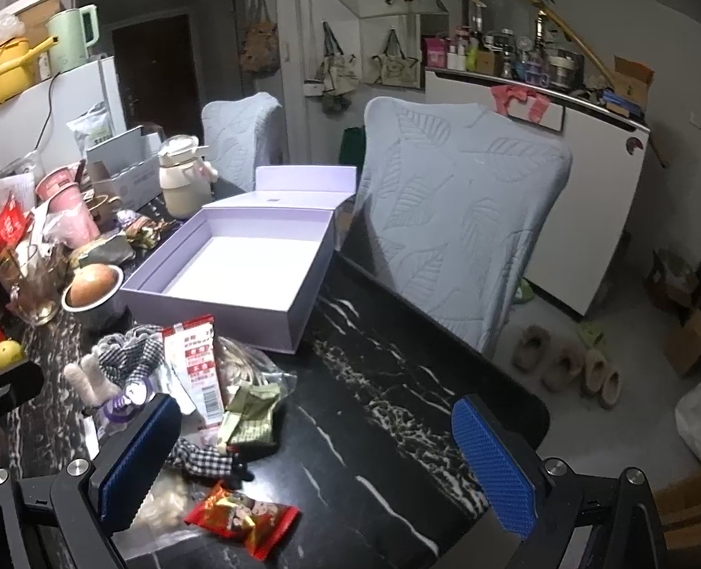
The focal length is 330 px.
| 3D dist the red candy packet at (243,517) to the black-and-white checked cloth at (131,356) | 7.5 inches |
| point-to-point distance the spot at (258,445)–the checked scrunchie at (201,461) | 2.0 inches |
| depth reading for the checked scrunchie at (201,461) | 8.2 inches |
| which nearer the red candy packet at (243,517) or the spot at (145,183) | the red candy packet at (243,517) |
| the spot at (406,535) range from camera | 7.5 inches |
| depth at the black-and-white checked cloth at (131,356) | 10.4 inches |
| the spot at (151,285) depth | 15.0 inches |
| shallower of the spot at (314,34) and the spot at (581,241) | the spot at (581,241) |
